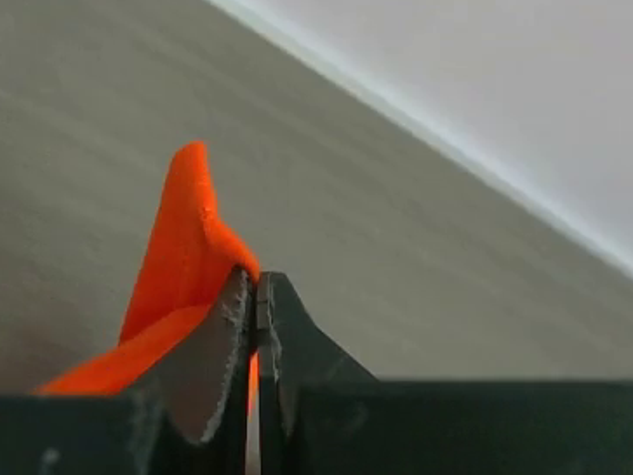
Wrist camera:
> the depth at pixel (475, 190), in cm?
50.9 cm
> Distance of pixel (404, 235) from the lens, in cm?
46.3 cm
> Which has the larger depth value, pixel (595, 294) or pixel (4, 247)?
pixel (595, 294)
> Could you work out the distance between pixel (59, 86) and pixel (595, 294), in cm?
44.6 cm
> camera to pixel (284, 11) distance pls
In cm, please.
40.3 cm
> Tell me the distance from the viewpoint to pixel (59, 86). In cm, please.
34.4 cm
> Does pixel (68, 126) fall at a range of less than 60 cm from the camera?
yep
